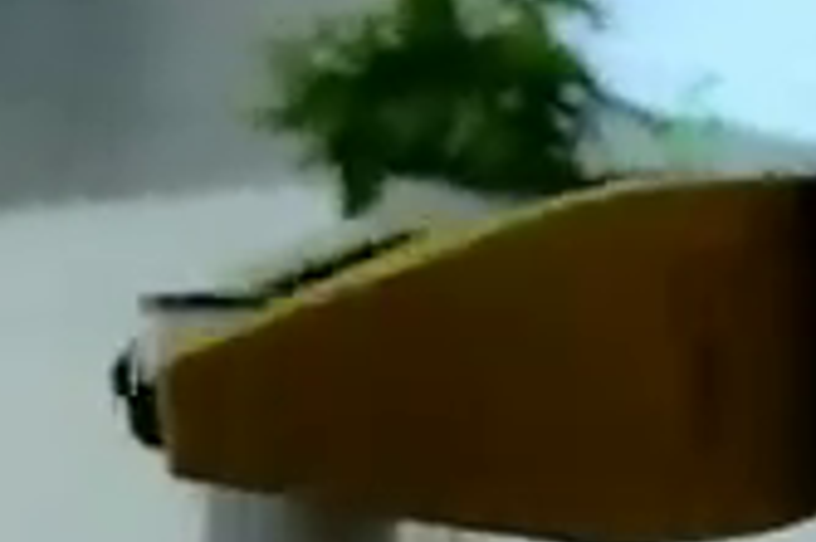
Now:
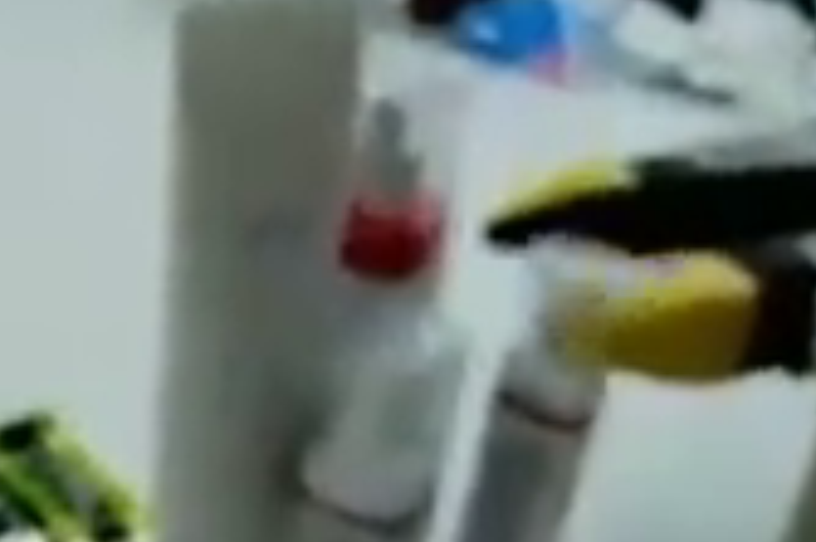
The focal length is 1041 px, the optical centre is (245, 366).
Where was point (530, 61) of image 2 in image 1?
hidden
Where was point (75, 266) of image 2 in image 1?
out of view
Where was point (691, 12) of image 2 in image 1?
hidden
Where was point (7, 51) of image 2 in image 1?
[101, 343]
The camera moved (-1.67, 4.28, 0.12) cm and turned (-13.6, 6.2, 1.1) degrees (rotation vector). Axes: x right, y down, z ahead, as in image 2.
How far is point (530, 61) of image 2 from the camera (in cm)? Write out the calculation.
Same point in image 1: hidden, so can't triangulate
Depth: about 89.8 cm
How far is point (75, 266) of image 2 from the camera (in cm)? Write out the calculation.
Same point in image 1: out of view, so can't triangulate
Depth: about 48.6 cm
